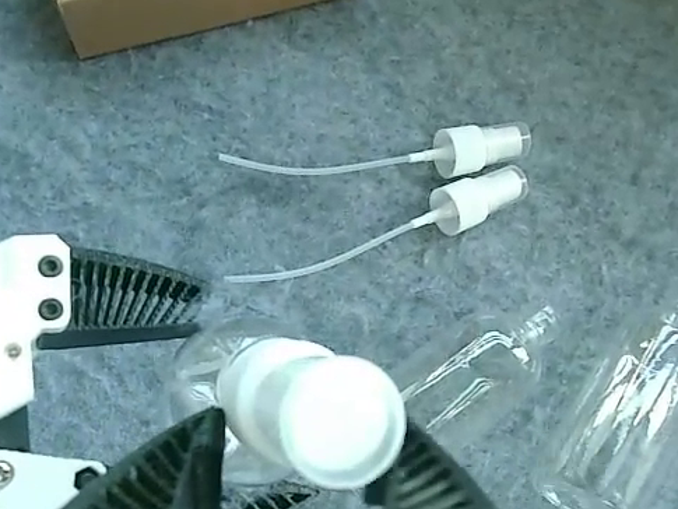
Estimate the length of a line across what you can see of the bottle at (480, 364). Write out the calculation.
Physical size ≈ 4.1 cm
Opposite edges: (454, 329), (512, 406)
Apparent size = sqrt((512 - 454)^2 + (406 - 329)^2) = 96 px
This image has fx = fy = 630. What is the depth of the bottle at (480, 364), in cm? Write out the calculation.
Distance = focal length * physical size / apparent size = 630 * 4.1 / 96 = 26.9 cm
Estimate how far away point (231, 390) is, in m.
0.120
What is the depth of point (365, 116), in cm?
31.2
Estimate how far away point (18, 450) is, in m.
0.137
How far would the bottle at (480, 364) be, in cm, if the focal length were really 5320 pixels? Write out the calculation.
Distance = focal length * physical size / apparent size = 5320 * 4.1 / 96 = 227.2 cm
